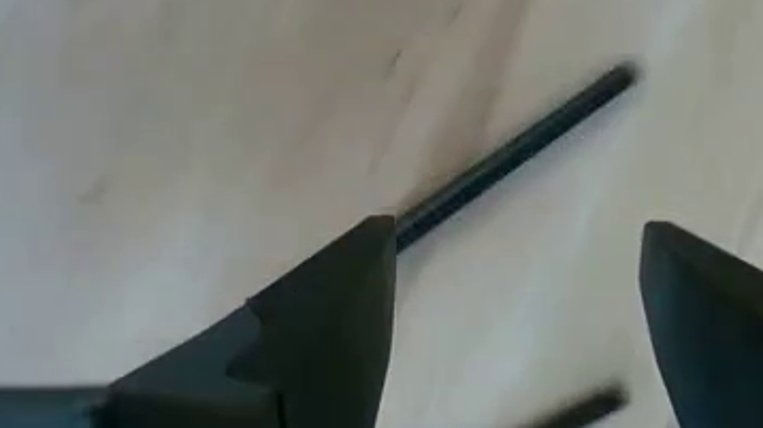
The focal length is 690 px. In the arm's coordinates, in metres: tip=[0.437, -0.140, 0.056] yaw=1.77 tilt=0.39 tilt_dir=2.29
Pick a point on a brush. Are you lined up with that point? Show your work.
Brush: at (508, 162)
Where the gripper would land: (449, 193)
Error right in the picture ≈ 0.013 m
Error up in the picture ≈ 0.005 m
Picture right, in the arm's axes = (cos(yaw), sin(yaw)) = (cos(1.77), sin(1.77)) = (-0.198, 0.980)
Picture up, in the arm's axes = (-sin(yaw), cos(yaw)) = (-0.980, -0.198)
Move = error right × picture right + error up × picture up = 0.013 × (-0.198, 0.980) + 0.005 × (-0.980, -0.198) = (-0.007, 0.012) m
New position = tip + move = (0.437, -0.140) + (-0.007, 0.012) = (0.430, -0.128) m
Distance to move = √((-0.007)² + 0.012²) = 0.014 m
Lined up (within 0.02 m)? 0.014 < 0.02, so yes
